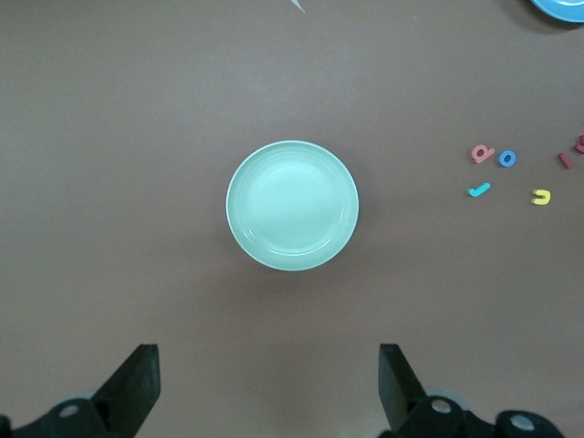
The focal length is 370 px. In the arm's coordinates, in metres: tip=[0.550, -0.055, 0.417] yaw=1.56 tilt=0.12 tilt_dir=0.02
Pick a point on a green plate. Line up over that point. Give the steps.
Green plate: pixel (292, 196)
Going straight down, the gripper lands at: (285, 194)
Offset right in the picture: about 0.010 m
Offset up in the picture: about -0.003 m
Picture right, in the arm's axes = (cos(yaw), sin(yaw)) = (cos(1.56), sin(1.56)) = (0.011, 1.000)
Picture up, in the arm's axes = (-sin(yaw), cos(yaw)) = (-1.000, 0.011)
Move = offset right * picture right + offset up * picture up = 0.010 * (0.011, 1.000) + (-0.003) * (-1.000, 0.011) = (0.003, 0.010) m
Target = tip + move = (0.550, -0.055) + (0.003, 0.010) = (0.553, -0.045) m
Length of the move = sqrt(0.003^2 + 0.010^2) = 0.010 m
Lined up to begin with (within 0.02 m)? 0.010 < 0.02, so yes
